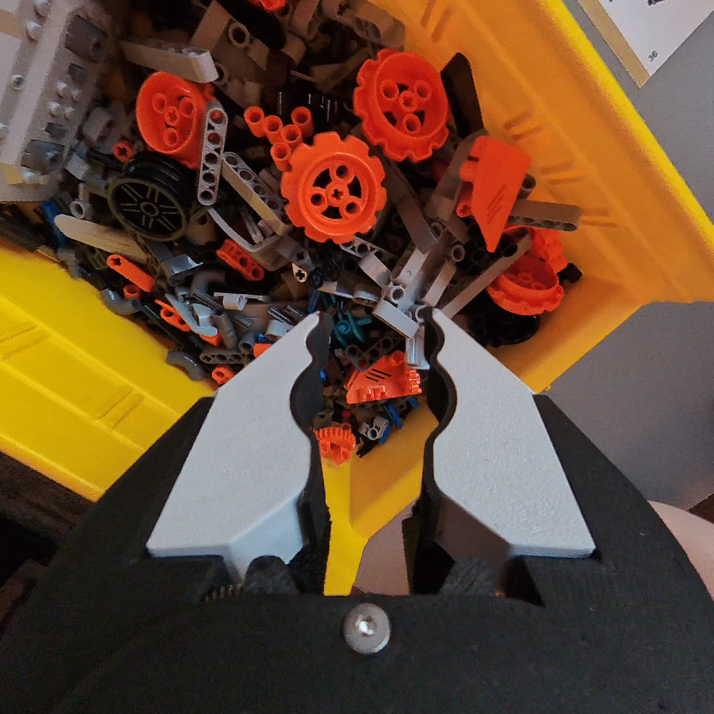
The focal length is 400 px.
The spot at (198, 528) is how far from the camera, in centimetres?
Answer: 7
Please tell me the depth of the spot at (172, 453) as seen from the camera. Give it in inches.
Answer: 3
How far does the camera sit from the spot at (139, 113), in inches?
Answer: 7
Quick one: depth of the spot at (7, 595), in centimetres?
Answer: 129
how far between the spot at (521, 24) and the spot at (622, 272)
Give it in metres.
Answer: 0.11
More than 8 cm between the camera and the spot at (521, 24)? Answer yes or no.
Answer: yes
